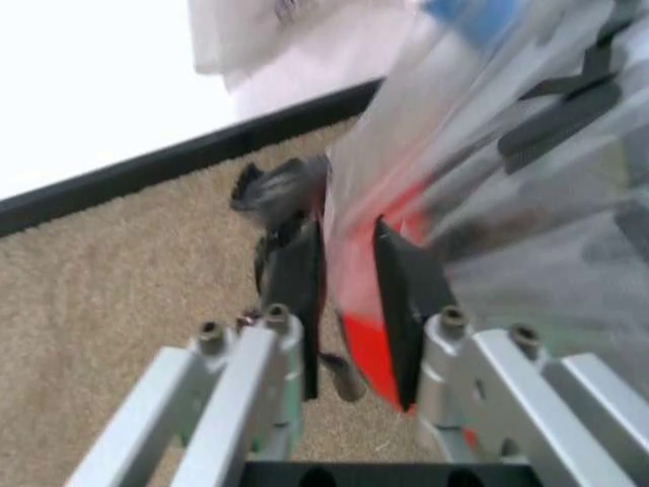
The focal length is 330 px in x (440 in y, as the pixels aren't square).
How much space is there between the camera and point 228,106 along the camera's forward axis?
0.428 metres

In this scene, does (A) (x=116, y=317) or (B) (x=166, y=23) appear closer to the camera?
(B) (x=166, y=23)

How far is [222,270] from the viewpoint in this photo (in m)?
0.453

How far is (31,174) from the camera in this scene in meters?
0.386

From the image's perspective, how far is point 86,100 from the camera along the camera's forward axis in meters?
0.347

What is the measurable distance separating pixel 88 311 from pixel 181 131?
8.31 inches

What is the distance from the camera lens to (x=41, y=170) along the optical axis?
1.272ft

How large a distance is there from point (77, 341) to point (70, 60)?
0.829 ft

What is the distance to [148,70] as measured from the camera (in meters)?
0.350

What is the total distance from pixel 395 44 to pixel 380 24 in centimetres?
4.4

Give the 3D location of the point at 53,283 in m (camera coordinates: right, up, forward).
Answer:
(-0.350, -0.039, 0.426)

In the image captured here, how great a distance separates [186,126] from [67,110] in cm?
12.2

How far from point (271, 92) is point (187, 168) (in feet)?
0.497

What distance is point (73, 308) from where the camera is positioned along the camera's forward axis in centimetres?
42.0

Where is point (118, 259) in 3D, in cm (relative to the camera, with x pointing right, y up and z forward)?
(-27.6, -1.5, 44.3)

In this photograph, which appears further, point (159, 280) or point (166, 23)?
point (159, 280)

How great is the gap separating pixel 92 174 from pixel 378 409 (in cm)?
43.2

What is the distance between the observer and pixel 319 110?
0.501 m

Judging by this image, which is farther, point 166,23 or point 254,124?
point 254,124

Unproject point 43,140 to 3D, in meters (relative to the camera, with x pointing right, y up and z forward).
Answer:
(-0.307, 0.085, 0.360)

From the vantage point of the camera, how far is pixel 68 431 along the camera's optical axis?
382 millimetres
